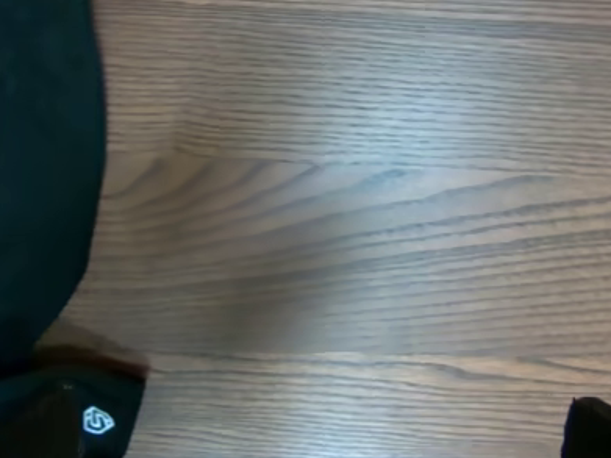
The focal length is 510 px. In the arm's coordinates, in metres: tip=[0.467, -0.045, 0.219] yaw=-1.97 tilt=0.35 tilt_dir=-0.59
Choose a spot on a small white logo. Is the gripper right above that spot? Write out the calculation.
Small white logo: at (97, 421)
Going straight down, the gripper lands at: (300, 250)
Gap right in the image ≈ -0.124 m
Gap up in the image ≈ -0.105 m
Image right, in the arm's axes = (cos(yaw), sin(yaw)) = (cos(-1.97), sin(-1.97)) = (-0.389, -0.921)
Image up, in the arm's axes = (-sin(yaw), cos(yaw)) = (0.921, -0.389)
Move = gap right × image right + gap up × image up = -0.124 × (-0.389, -0.921) + (-0.105) × (0.921, -0.389) = (-0.048, 0.155) m
Target = tip + move = (0.467, -0.045) + (-0.048, 0.155) = (0.419, 0.110) m
Length of the move = √((-0.048)² + 0.155²) = 0.162 m
Lined up (within 0.02 m)? 0.162 ≥ 0.02, so no
